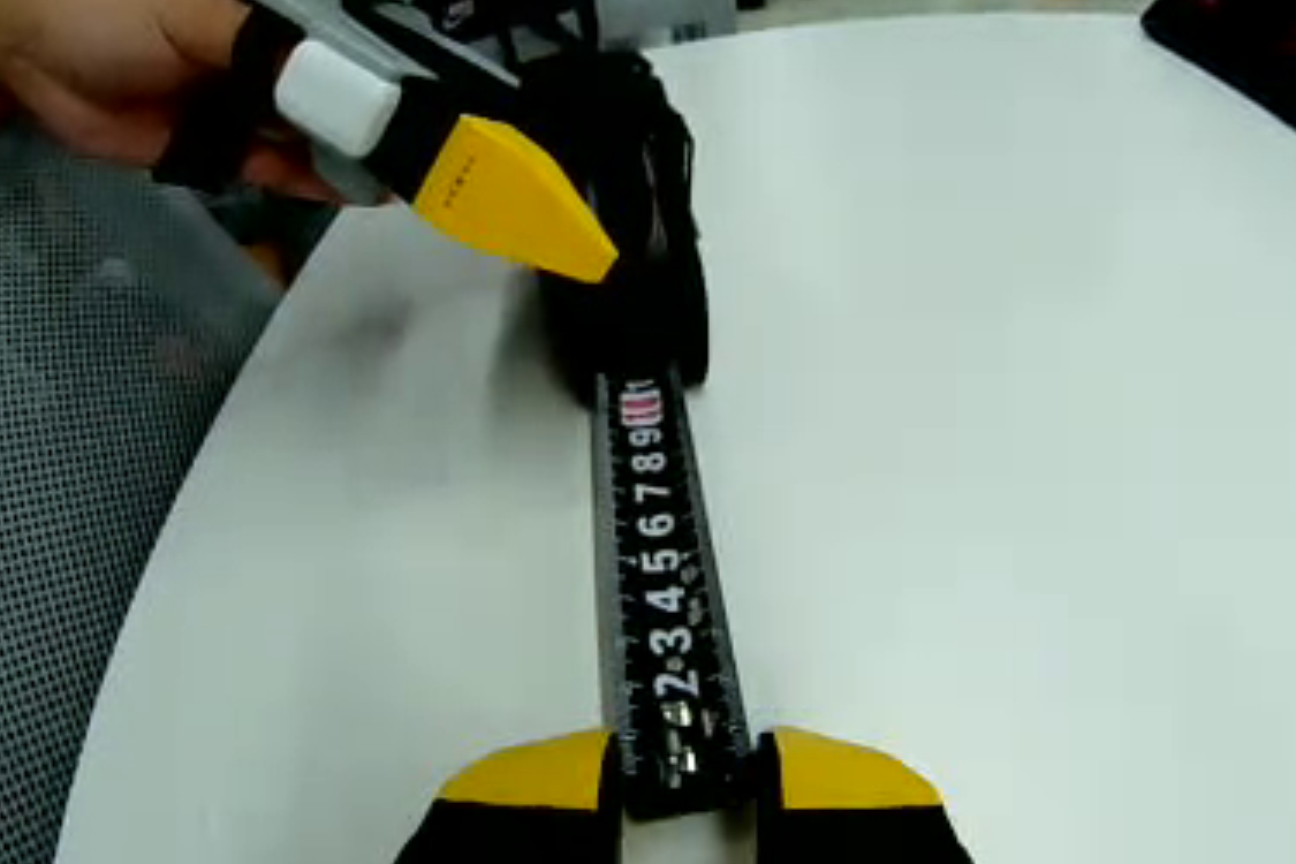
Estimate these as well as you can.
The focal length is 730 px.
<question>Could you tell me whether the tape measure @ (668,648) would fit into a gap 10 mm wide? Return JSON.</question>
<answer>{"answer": false}</answer>
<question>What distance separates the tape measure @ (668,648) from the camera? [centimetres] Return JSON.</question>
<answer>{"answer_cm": 13.0}</answer>
